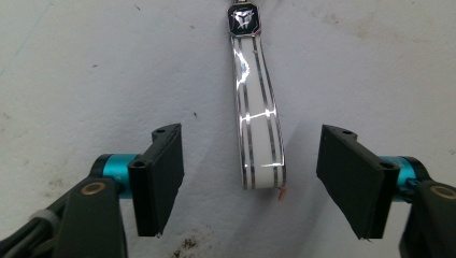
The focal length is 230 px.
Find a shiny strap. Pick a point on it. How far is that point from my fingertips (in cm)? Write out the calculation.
Where the fingertips would meet: at (248, 144), depth ~ 11.4 cm
Shiny strap: at (257, 129), depth ~ 10.1 cm
Forward = object depth - fingertip depth = 10.1 - 11.4 = -1.3 cm
Right of the fingertips ~ 0.3 cm
Down from the fingertips ~ -0.7 cm
Distance = sqrt(forward**2 + right**2 + down**2) = sqrt((-1.3)**2 + 0.3**2 + (-0.7)**2) = 1.5 cm
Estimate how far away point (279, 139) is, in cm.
10.1
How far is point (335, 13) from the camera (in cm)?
12.5
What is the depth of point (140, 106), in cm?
11.9
